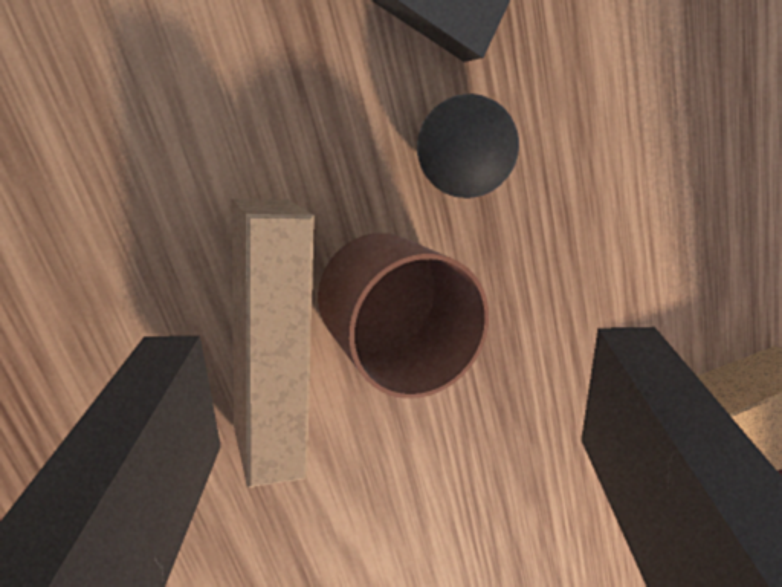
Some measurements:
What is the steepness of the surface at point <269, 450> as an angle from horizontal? Around 0 degrees.
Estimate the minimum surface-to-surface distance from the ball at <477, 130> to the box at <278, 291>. Around 0.03 m.
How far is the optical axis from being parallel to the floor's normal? Around 26 degrees.
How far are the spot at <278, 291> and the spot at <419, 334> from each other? Around 0.06 m.
